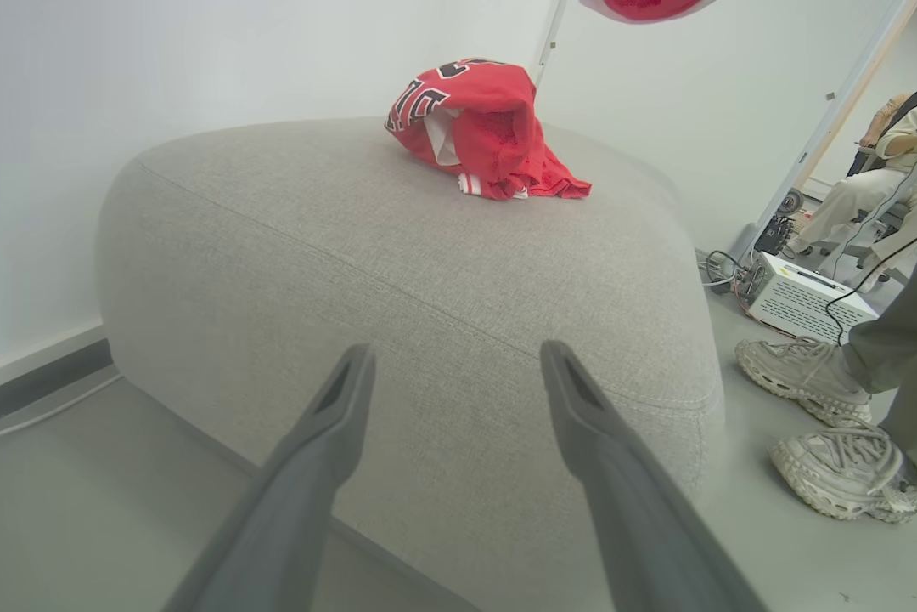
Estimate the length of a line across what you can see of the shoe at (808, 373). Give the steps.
True size ≈ 14.3 cm
Edge pixels: (794, 399), (826, 342)
Size in the image = sqrt((826 - 794)^2 + (399 - 342)^2) = 65 px
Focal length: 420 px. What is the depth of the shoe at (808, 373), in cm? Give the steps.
Depth = focal length * true size / size in the image = 420 * 14.3 / 65 = 92.4 cm
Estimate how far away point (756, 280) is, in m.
1.219
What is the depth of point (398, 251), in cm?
29.3
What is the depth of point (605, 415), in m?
0.080
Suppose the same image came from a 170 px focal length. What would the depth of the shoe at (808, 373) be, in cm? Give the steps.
Depth = focal length * true size / size in the image = 170 * 14.3 / 65 = 37.4 cm
